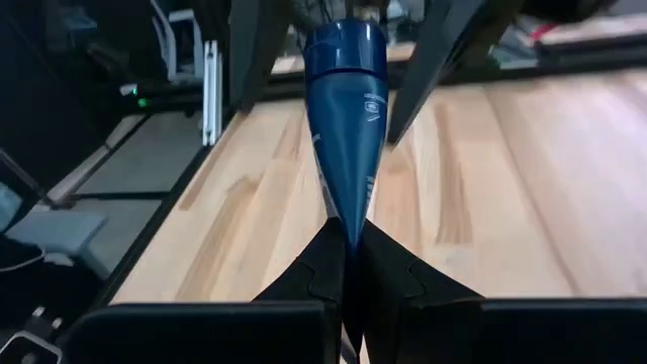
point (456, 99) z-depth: 17.5 inches
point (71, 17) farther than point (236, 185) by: 4.7 inches
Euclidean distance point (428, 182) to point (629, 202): 6.4 inches
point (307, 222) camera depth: 12.8 inches
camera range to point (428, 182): 13.2 inches
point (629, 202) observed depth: 10.8 inches
